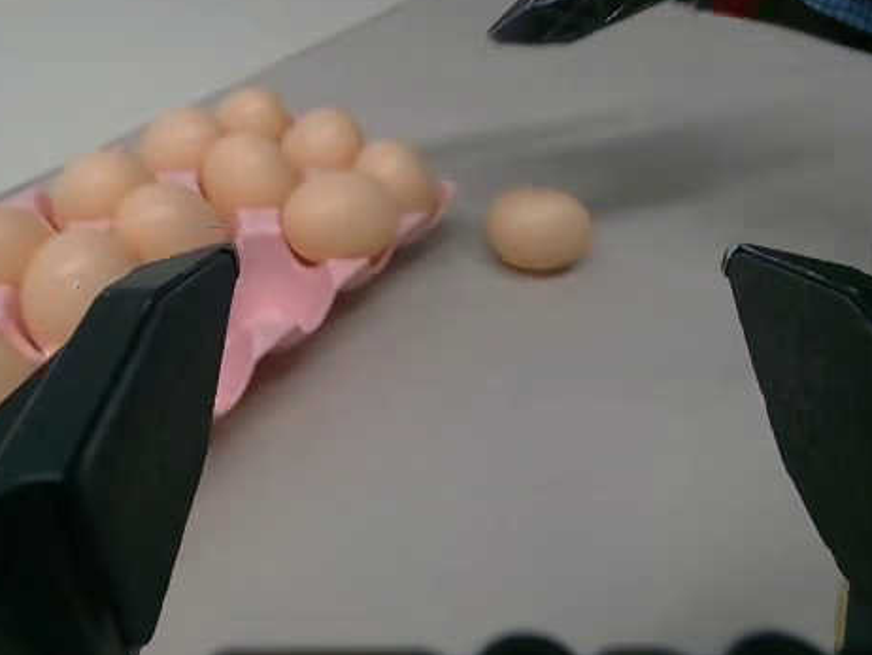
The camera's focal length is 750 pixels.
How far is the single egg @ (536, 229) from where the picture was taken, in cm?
32.5 cm

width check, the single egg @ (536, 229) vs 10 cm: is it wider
Nope

